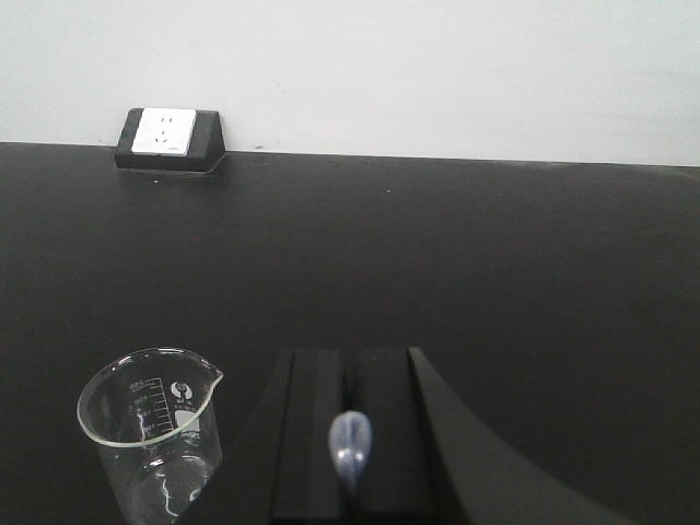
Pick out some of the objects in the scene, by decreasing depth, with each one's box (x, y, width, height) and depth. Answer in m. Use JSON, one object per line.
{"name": "black and white power outlet", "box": [115, 108, 110, 65], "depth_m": 0.821}
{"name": "glass beaker", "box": [77, 348, 146, 177], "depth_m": 0.364}

